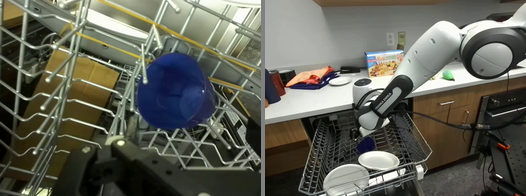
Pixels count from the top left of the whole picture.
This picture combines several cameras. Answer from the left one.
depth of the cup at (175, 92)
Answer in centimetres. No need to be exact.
22 centimetres

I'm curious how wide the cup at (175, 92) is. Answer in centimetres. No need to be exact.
7 centimetres

